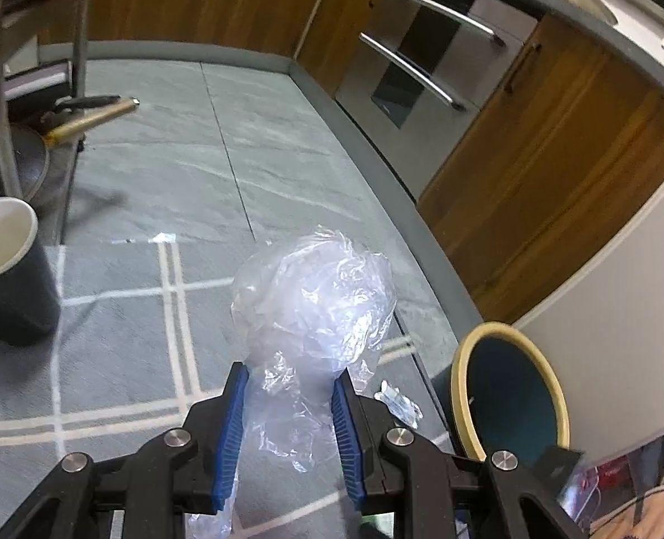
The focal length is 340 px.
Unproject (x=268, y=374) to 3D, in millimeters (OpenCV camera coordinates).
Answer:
(-20, 33, 104)

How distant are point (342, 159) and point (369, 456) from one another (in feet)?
3.697

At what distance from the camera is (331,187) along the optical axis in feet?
3.217

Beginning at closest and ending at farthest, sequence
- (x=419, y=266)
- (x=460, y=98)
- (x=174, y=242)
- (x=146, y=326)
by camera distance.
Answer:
(x=146, y=326) → (x=174, y=242) → (x=460, y=98) → (x=419, y=266)

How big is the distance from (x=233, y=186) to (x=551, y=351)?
775 millimetres

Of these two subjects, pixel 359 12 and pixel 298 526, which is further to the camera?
pixel 359 12

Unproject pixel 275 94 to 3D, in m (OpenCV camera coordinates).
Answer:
(-0.214, -0.735, 1.288)

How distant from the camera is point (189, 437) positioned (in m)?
0.070

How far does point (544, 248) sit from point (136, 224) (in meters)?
0.825

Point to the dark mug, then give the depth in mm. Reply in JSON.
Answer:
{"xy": [2, 272], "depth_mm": 146}

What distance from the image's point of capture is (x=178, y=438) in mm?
69

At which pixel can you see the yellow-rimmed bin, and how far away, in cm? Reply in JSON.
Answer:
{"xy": [511, 390], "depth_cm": 49.9}

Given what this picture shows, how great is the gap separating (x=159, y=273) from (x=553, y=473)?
37.5cm

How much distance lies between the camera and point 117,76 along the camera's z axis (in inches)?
37.90

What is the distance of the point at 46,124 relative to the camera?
0.415 metres

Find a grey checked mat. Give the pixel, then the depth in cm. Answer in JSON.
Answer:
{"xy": [117, 373], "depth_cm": 24.4}

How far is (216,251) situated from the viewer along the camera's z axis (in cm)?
37.4

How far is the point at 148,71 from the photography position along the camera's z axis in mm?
1059

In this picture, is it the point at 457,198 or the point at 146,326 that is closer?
the point at 146,326

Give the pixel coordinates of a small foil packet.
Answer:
(399, 404)

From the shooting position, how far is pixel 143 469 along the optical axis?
5.7cm
